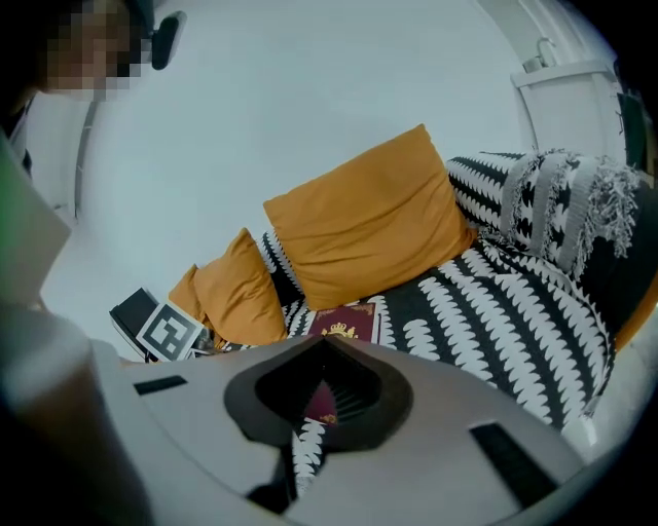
From where the picture was taken, pixel <385, 194> is about 339 mm away.
The camera is separated from pixel <431, 310> by 256 mm.
The segment joining pixel <247, 225> and pixel <184, 268> has a length of 602 mm.
The camera is separated from pixel <417, 252> by 328 mm.
Straight-line distance, pixel <385, 194> to pixel <431, 310>: 272 mm.
